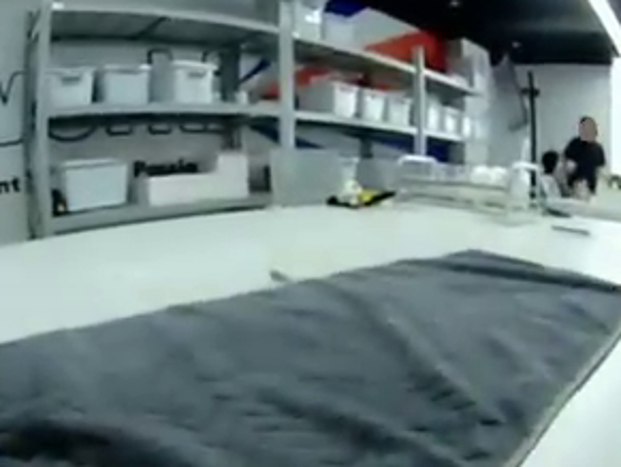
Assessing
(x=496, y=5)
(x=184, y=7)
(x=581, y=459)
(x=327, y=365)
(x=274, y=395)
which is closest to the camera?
(x=581, y=459)

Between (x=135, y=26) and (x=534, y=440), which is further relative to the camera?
(x=135, y=26)

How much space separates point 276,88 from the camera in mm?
3479

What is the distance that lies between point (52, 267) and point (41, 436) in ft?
1.83

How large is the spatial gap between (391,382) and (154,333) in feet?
0.64

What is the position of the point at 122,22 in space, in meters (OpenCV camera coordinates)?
(-1.042, -1.272, 2.275)

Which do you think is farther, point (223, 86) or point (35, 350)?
point (223, 86)

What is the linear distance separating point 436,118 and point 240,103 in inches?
85.48

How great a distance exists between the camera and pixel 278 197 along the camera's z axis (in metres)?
2.56

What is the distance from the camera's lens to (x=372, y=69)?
12.380 ft

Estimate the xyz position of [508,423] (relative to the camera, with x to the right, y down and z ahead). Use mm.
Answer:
(115, 102, 223)

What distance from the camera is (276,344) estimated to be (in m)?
0.33

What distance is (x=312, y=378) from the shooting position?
0.28 m

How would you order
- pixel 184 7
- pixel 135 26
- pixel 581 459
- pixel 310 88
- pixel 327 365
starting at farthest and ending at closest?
pixel 310 88, pixel 184 7, pixel 135 26, pixel 327 365, pixel 581 459

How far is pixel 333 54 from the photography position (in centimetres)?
331.4

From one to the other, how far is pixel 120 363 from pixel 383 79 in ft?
14.22

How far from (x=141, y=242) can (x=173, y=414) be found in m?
0.71

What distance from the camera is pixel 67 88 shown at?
6.730 ft

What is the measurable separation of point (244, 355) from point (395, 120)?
11.952 ft

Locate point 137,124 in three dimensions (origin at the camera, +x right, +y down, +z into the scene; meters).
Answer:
(-1.118, -0.753, 2.797)

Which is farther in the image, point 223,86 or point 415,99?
point 415,99

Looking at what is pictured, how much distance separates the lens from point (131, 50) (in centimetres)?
271.9

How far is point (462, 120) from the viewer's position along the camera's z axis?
4.34m
